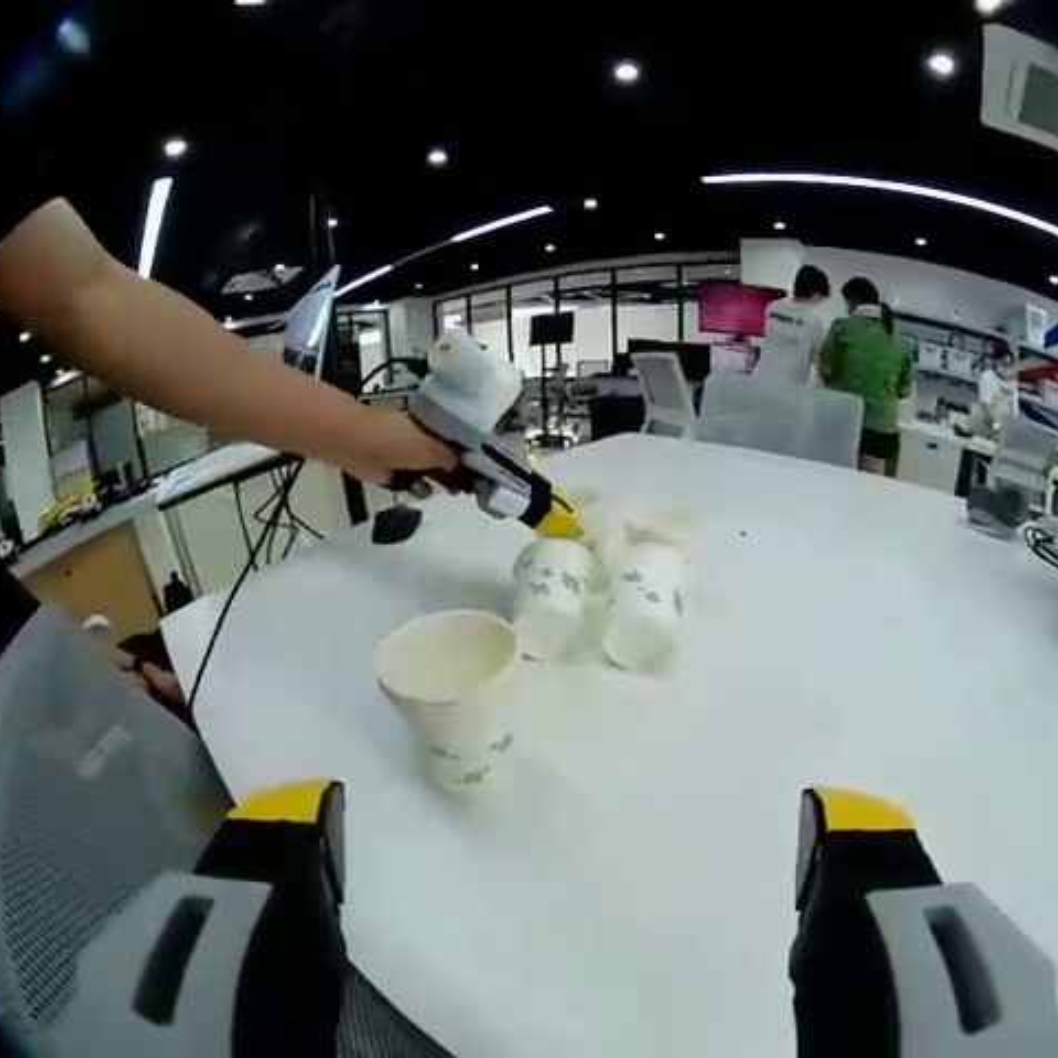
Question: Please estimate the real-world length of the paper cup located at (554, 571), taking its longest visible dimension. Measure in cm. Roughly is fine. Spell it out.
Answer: Ten centimetres.

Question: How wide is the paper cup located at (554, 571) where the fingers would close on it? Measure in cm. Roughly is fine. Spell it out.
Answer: Six centimetres.

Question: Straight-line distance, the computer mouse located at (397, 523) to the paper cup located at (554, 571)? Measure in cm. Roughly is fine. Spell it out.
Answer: Thirty-four centimetres.

